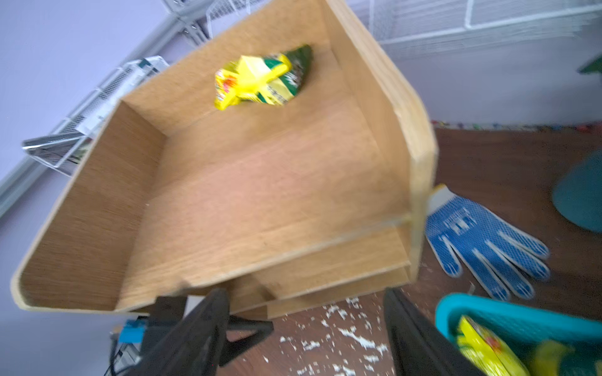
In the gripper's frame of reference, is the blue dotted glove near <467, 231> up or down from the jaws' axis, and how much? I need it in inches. It's 6.5 in down.
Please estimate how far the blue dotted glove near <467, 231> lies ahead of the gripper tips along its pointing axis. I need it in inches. About 10.3 in.
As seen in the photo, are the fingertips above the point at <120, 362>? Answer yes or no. Yes.
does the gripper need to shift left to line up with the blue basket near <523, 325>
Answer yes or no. No.
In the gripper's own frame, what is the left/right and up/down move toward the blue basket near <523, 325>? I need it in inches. It's 10.8 in right and 6.9 in down in the gripper's frame.
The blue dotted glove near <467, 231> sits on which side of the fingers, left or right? The answer is right.
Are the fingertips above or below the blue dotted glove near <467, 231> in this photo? The fingertips appear below the blue dotted glove near <467, 231> in the photo.
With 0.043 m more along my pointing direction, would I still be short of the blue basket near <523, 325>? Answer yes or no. Yes.
